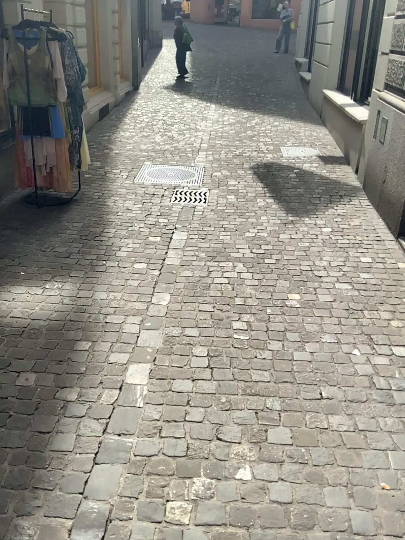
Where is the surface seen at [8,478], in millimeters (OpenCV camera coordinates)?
(-719, 771, 1954)

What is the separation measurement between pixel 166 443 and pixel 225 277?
5.55 feet

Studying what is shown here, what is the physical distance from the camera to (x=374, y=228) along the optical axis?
187 inches

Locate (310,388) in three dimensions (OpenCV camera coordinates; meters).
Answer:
(0.52, 0.57, 2.52)

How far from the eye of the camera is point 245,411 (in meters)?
2.36

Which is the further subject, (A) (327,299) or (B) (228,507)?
(A) (327,299)

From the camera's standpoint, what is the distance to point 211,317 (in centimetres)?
316

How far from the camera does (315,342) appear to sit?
9.62 ft

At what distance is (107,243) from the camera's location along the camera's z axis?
420cm

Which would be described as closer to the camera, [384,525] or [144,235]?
[384,525]

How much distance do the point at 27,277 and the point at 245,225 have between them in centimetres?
199

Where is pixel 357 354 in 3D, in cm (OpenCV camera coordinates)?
(83, 45, 283)

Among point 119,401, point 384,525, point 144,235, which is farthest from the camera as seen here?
point 144,235

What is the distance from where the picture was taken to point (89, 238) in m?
4.28

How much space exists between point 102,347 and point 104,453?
2.68ft

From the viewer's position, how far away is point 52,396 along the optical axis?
2414 millimetres

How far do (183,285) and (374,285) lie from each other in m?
1.32

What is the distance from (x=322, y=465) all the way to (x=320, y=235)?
2.76 meters

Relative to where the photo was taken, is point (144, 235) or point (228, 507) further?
point (144, 235)

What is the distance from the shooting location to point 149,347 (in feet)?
9.34

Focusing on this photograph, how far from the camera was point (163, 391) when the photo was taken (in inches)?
97.8

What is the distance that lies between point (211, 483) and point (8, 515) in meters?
0.71

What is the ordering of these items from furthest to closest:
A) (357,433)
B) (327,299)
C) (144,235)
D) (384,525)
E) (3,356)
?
(144,235) → (327,299) → (3,356) → (357,433) → (384,525)
